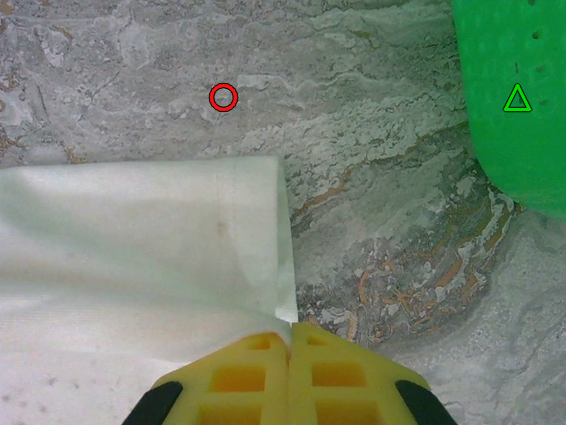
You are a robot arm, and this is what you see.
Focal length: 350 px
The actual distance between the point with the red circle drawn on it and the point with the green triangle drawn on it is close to 9.4 centimetres.
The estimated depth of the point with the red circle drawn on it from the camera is 12.8 centimetres.
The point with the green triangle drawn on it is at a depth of 9.3 centimetres.
